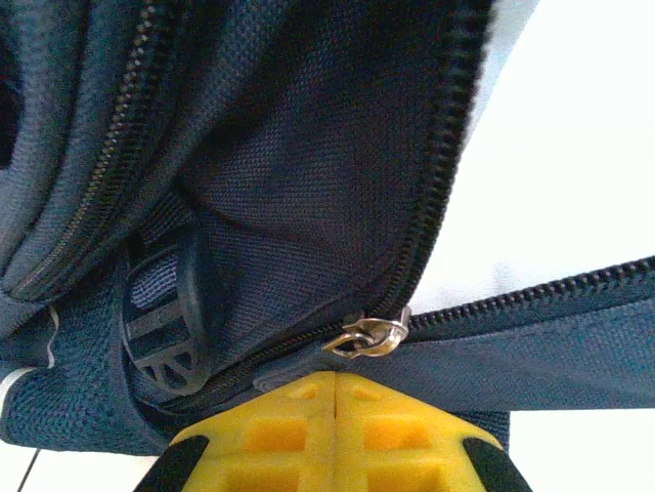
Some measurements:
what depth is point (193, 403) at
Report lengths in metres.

0.112 m.

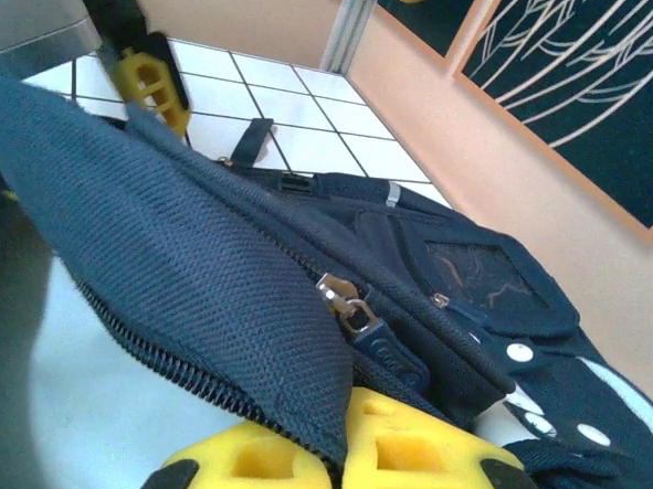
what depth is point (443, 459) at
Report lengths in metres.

0.063 m.

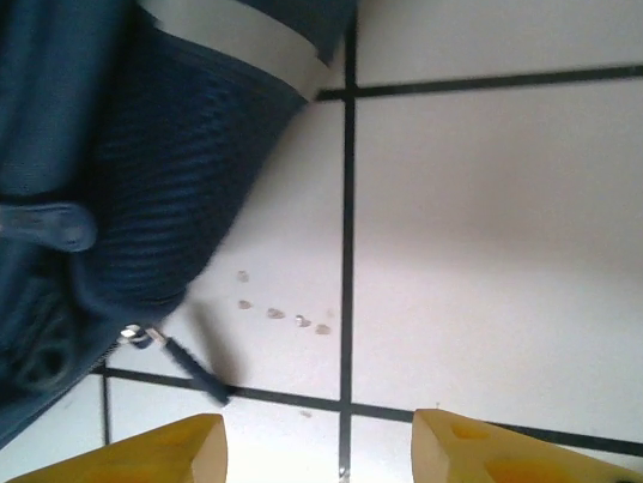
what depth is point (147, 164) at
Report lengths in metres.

0.115 m.

